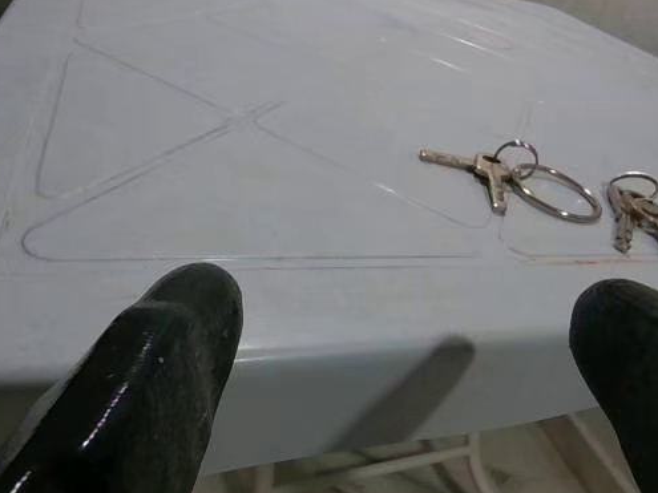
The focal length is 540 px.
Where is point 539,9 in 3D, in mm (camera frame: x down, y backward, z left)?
(-392, -859, -348)

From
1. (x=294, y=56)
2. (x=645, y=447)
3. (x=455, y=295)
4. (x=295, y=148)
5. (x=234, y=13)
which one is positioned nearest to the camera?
(x=645, y=447)

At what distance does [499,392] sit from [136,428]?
11.3 centimetres

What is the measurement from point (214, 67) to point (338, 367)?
21.0 cm

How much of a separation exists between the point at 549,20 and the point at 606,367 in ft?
2.80

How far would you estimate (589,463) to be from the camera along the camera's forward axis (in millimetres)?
939

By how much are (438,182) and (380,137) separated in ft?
0.14

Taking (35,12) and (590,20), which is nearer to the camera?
(35,12)

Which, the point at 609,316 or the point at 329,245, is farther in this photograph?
the point at 329,245

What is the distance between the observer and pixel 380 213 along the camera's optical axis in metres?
0.18

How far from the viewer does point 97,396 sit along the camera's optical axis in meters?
0.06

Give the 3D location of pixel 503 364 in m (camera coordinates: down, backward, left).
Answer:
(0.032, -0.143, -0.048)

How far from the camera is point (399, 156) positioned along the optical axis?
23.2 centimetres

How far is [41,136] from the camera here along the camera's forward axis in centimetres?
18.4

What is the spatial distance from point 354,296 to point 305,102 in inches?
5.87

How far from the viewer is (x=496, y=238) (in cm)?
18.7

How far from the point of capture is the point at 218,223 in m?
0.16

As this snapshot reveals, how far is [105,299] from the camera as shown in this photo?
4.88 inches

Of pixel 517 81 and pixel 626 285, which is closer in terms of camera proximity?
pixel 626 285

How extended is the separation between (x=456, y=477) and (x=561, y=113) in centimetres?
76.5

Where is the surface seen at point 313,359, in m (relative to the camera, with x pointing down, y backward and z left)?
(0.026, -0.122, 0.003)

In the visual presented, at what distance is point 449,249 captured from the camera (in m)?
0.17

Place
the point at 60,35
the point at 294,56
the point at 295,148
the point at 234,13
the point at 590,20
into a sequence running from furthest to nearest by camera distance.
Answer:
the point at 590,20 > the point at 234,13 > the point at 294,56 > the point at 60,35 > the point at 295,148
